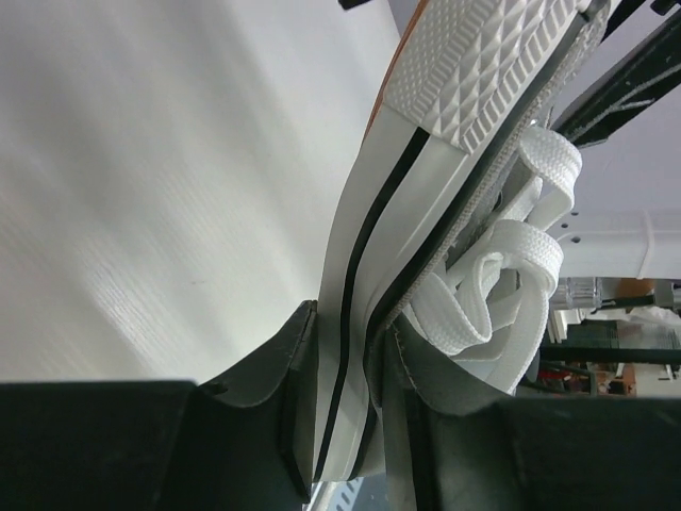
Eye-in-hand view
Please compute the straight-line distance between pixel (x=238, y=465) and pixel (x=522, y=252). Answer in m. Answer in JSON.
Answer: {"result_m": 0.107}
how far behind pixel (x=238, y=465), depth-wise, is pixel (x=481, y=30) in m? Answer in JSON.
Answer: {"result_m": 0.031}
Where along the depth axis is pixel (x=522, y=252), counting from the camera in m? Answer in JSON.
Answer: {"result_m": 0.131}
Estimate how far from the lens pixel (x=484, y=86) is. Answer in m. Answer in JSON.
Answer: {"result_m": 0.091}
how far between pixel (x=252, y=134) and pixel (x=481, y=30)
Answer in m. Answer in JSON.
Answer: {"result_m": 0.267}
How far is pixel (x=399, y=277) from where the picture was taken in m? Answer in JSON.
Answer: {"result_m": 0.109}
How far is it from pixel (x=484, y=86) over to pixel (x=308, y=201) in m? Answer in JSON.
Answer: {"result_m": 0.298}
